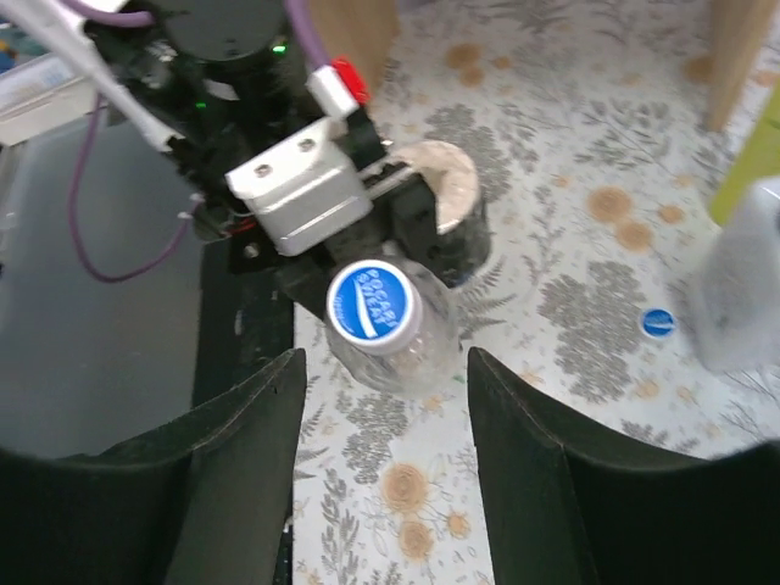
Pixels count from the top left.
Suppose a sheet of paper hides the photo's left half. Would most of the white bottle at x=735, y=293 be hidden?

no

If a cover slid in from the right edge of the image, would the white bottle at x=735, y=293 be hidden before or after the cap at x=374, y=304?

before

